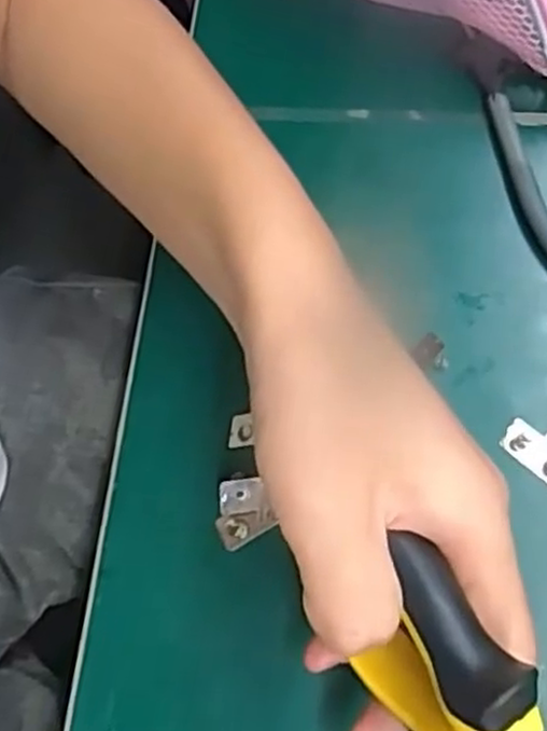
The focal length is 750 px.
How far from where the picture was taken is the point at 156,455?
31.0 cm

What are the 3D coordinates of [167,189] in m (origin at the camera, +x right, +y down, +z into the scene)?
(-0.038, -0.066, 0.279)

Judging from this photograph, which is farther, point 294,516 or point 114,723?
point 114,723

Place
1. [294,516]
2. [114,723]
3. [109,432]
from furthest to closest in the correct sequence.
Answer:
1. [109,432]
2. [114,723]
3. [294,516]

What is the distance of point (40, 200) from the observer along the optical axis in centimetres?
132.0

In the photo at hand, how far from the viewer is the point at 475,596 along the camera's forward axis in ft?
0.682

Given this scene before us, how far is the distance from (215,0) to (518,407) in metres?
0.250

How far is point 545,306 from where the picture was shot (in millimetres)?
303

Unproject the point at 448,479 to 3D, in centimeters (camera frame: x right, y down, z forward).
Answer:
(4.8, 2.9, 20.4)

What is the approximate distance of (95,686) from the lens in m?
0.299

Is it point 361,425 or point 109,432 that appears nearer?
point 361,425

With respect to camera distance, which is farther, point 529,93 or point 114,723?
point 529,93

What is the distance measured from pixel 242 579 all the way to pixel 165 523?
3.5 cm

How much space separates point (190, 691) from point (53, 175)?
44.84 inches

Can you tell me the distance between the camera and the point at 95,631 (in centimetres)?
30.4

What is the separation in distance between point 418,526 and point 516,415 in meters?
0.105

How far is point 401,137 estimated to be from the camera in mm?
331

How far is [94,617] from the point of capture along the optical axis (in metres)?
0.304

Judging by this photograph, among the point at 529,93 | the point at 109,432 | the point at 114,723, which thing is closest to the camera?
the point at 114,723

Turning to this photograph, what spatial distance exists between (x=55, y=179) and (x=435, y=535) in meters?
1.217

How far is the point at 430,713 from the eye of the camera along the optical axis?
0.217m

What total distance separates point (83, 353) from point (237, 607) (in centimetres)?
17.9

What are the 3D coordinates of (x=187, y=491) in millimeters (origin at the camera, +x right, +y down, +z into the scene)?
(-29, 43, 302)
